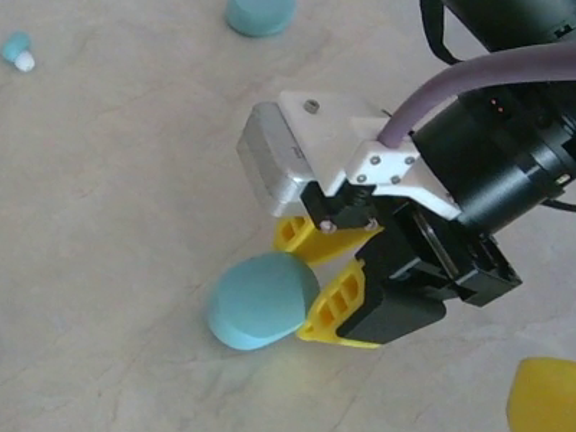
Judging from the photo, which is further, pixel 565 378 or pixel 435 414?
pixel 435 414

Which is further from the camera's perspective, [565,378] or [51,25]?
[51,25]

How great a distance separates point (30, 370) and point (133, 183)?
12.0 centimetres

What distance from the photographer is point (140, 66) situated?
37.8 cm

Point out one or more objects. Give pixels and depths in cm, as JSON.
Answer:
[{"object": "earbud", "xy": [19, 49], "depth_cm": 32.6}]

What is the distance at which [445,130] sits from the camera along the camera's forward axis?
246 mm

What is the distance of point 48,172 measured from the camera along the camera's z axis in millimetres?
302

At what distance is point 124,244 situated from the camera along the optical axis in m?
0.299

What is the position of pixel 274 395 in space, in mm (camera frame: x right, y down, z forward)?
(-8, 89, 290)

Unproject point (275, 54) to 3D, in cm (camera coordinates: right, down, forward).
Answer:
(-1.0, -13.1, 45.0)

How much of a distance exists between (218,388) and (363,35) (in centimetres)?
36.2

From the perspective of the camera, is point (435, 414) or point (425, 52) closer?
point (435, 414)

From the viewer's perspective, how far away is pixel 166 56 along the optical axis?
0.394 metres

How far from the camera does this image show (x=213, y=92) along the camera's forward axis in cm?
39.3

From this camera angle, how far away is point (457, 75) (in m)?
0.145

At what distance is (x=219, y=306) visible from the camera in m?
0.267

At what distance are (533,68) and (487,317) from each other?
0.285 m

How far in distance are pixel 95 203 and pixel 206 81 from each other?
138mm
